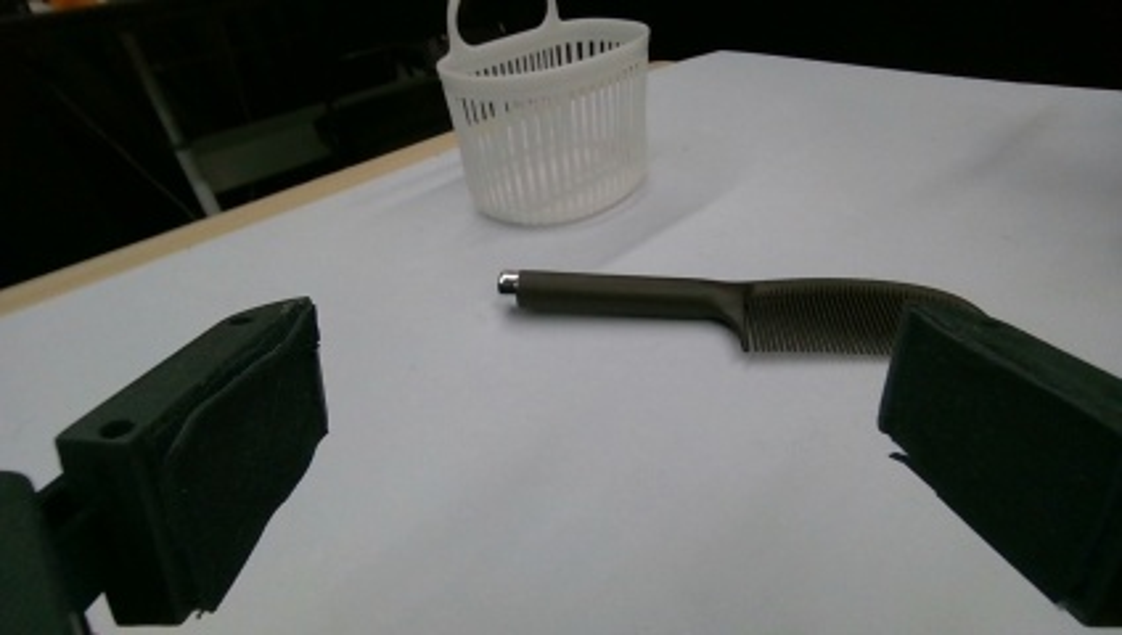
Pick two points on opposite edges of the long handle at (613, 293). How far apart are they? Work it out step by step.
Real span ≈ 11.5 cm
Edge pixels: (498, 281), (743, 308)
Span in pixels = sqrt((743 - 498)^2 + (308 - 281)^2) = 246 px
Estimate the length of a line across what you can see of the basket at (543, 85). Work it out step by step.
Real span ≈ 11.6 cm
Edge pixels: (451, 112), (644, 112)
Span in pixels = 644 - 451 = 193 px
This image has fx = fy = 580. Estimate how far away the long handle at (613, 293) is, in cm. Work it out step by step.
Depth = focal length * real span / span in pixels = 580 * 11.5 / 246 = 27.1 cm
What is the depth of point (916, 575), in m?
0.165
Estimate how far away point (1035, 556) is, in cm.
6.8
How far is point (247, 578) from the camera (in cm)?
18.1
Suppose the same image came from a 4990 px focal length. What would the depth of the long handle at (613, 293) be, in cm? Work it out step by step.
Depth = focal length * real span / span in pixels = 4990 * 11.5 / 246 = 233.3 cm
